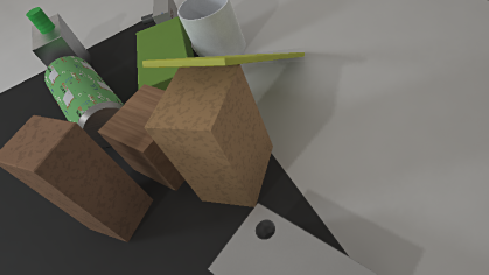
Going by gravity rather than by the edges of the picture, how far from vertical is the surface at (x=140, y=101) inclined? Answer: 90°
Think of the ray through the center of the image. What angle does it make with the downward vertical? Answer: 42°
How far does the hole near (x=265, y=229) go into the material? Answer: 1.9 cm
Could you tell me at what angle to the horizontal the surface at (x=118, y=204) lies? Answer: 90°
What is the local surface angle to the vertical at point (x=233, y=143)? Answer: 0°
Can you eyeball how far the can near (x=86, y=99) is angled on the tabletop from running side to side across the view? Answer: 52°
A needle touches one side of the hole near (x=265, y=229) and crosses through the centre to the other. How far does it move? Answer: 1.3 cm
